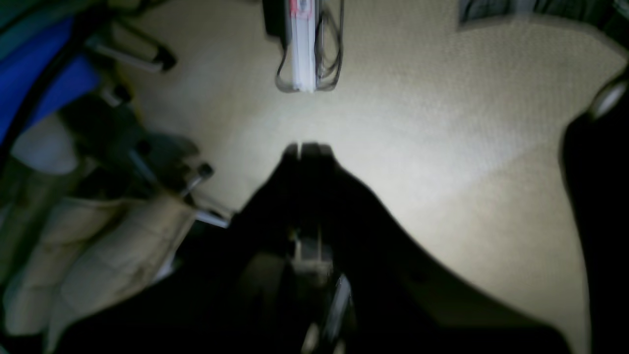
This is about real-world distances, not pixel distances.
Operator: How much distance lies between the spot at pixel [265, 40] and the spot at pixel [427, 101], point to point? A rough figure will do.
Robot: distance from the spot at pixel [265, 40] to the spot at pixel [427, 101] is roughly 0.46 m
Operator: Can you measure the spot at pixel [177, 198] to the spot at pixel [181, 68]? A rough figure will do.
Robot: The actual distance between the spot at pixel [177, 198] and the spot at pixel [181, 68] is close to 0.53 m.
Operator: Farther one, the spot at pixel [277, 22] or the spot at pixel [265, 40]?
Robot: Of the spot at pixel [277, 22] and the spot at pixel [265, 40], the more distant from the viewpoint is the spot at pixel [265, 40].
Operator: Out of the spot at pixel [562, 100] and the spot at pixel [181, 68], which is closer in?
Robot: For the spot at pixel [562, 100] versus the spot at pixel [181, 68], closer to the camera is the spot at pixel [562, 100].
